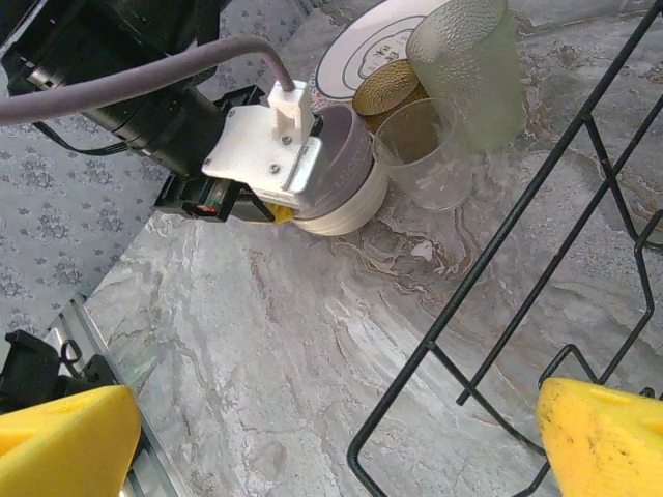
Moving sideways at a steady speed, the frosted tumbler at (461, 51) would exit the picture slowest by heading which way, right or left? left
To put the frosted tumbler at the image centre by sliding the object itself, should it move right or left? left
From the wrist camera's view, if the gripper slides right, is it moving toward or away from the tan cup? toward
